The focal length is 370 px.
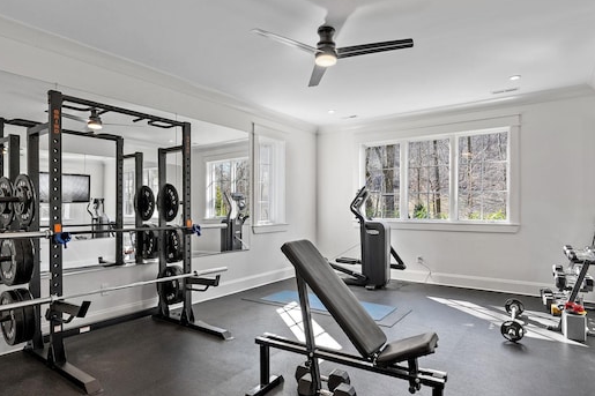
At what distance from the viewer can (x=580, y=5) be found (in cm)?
274

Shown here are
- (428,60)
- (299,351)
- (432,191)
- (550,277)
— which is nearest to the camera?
(299,351)

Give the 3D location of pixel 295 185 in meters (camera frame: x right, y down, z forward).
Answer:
(-0.04, -0.21, 6.36)

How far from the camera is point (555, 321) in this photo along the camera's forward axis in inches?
146

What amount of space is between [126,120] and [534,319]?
15.3ft

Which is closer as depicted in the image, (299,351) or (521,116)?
(299,351)

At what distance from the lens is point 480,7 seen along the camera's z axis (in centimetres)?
278

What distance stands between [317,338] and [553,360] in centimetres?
186

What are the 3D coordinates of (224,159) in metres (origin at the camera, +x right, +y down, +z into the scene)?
(-0.99, -0.52, 5.10)

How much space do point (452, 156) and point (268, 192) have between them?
283 cm

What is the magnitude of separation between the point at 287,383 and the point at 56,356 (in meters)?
1.70

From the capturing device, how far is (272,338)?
7.56ft

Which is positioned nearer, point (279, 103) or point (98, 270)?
point (98, 270)

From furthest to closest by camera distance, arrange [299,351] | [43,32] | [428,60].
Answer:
1. [428,60]
2. [43,32]
3. [299,351]

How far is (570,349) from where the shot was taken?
3.02m

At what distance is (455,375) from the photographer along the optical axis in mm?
2562

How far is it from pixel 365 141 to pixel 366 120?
1.16 ft

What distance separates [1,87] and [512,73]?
4.88 metres

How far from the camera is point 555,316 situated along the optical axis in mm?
3849

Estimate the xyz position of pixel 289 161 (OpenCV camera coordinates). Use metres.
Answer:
(-0.13, -0.61, 6.24)

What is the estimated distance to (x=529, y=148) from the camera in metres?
4.97

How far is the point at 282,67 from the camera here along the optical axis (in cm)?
393

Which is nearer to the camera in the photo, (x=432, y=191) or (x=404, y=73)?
(x=404, y=73)
